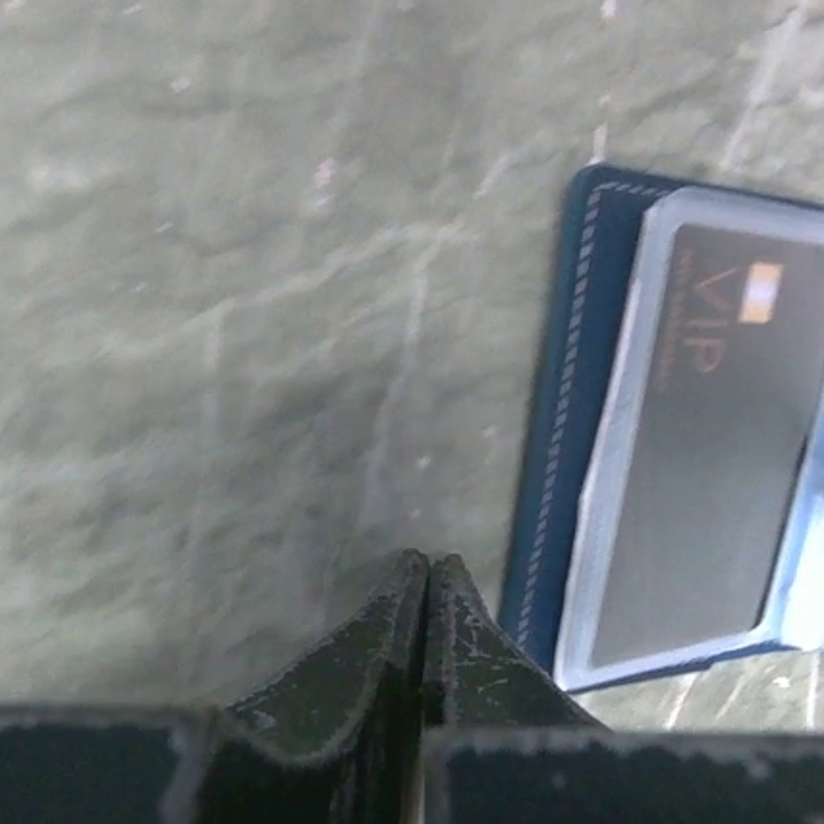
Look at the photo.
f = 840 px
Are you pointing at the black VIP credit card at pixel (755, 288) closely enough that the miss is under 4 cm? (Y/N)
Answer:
N.
